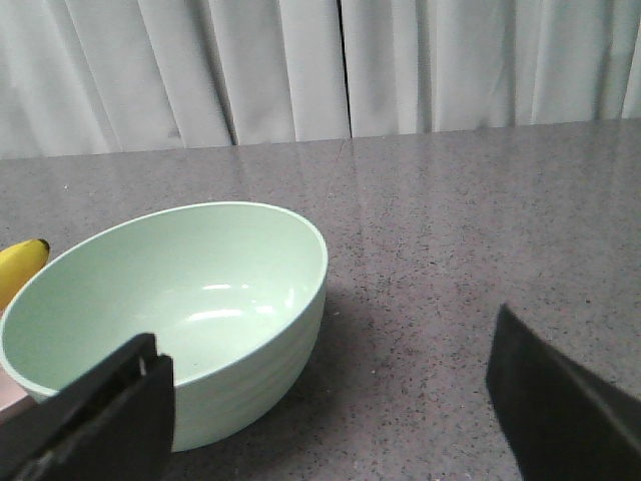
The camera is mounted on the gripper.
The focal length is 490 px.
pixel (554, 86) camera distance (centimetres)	69.6
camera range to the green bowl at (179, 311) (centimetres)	39.6
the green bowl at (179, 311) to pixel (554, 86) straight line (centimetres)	59.6
